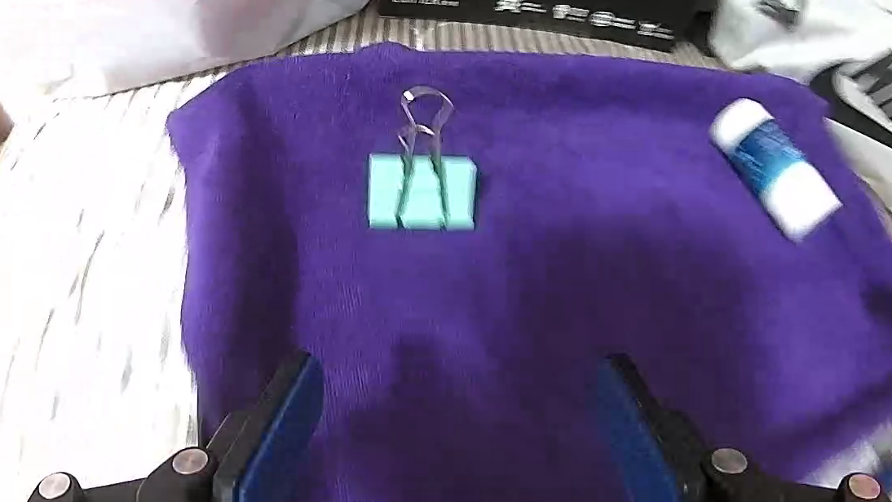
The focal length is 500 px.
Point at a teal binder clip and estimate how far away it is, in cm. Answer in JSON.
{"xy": [415, 190], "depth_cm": 19.7}
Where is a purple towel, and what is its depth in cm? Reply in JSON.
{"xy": [460, 477], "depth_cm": 15.1}
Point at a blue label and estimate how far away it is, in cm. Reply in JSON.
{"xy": [763, 153], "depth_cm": 22.6}
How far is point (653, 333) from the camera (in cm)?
19.1
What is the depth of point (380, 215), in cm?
19.8
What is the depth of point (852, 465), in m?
0.167
